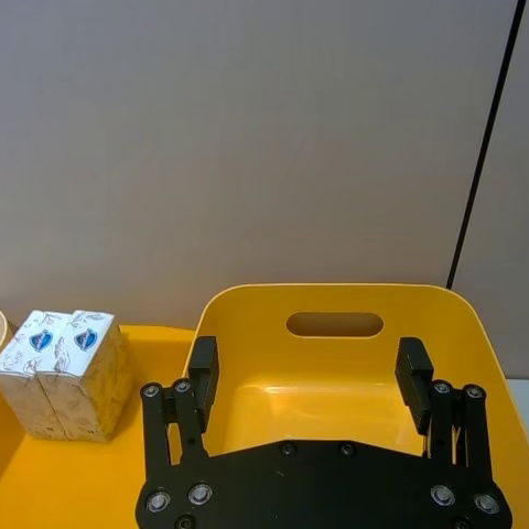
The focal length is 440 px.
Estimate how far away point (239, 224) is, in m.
0.320
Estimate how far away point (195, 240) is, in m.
0.335
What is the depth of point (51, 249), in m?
0.355
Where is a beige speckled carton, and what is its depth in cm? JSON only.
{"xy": [87, 385], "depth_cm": 31.5}
